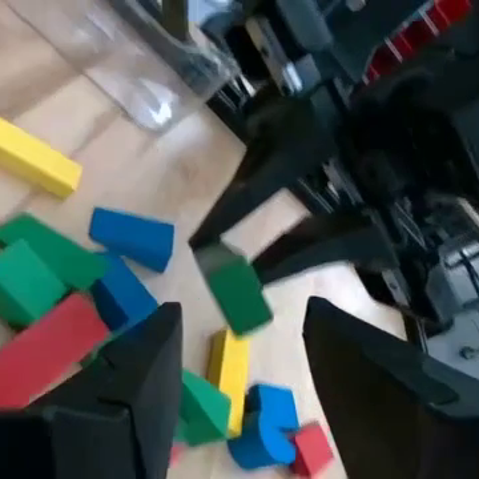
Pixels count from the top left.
If the blue rectangular block near [136, 237] were picked up and set down at the red block near [15, 377], it would have traveled across the image to the left.
To line up with the green block near [80, 266], the gripper should sidestep left.
the red block near [15, 377] is the destination; in depth from the camera, the blue rectangular block near [136, 237] goes closer
Toward the red block near [15, 377], the blue rectangular block near [136, 237] must move in the image in this vertical direction: down.
Vertical direction of the red block near [15, 377] from the green block near [80, 266] in the frame: down
